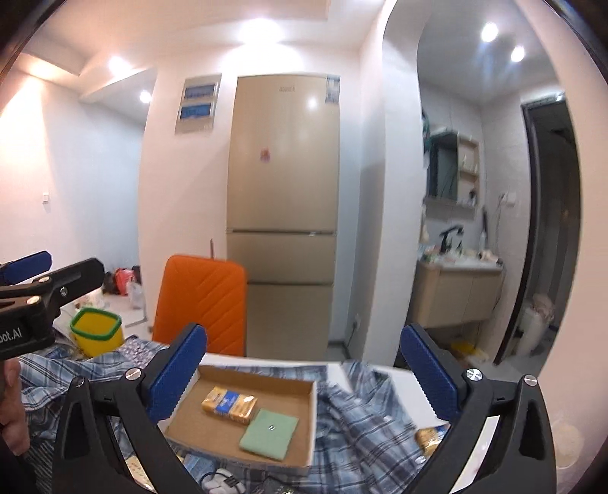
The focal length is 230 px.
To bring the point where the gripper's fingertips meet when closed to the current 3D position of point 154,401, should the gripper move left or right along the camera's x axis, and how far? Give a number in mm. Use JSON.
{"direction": "left", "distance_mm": 51}

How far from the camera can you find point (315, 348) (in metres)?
1.18

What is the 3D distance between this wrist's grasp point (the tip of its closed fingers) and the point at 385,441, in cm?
28.4

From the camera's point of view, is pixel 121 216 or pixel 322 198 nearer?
pixel 322 198

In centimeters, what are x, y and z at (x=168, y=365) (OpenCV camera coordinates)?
(-5.1, 4.1, 7.0)

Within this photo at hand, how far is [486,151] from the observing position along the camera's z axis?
1.44 m

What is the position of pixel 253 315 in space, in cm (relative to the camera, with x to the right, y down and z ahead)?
(-25.0, 29.3, 112.1)

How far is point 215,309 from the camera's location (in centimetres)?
66.7

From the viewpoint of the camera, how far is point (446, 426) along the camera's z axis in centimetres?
25.4

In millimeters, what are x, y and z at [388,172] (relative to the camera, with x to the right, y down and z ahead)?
(431, -427, 1087)

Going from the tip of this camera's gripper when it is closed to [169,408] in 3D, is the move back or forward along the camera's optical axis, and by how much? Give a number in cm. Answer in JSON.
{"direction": "back", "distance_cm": 6.7}

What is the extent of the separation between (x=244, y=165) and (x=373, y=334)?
44.63 inches

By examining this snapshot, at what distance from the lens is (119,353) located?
35.5cm

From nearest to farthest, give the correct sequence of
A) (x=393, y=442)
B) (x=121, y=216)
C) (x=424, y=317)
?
(x=393, y=442)
(x=424, y=317)
(x=121, y=216)

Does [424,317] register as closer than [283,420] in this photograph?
No

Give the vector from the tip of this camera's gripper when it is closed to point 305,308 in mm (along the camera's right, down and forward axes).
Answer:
(8, 220, 996)

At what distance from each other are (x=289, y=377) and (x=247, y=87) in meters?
1.19

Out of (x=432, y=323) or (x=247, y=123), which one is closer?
(x=247, y=123)

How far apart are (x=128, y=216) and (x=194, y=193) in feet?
6.66

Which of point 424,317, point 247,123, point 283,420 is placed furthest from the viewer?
point 424,317

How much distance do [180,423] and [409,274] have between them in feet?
4.04

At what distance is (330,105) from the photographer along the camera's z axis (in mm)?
938

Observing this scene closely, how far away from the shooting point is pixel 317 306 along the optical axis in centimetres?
112.7

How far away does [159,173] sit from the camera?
4.635ft

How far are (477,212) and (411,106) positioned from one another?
1.15 metres

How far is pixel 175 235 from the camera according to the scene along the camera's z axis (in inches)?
59.73

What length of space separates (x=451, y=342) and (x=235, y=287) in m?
1.98
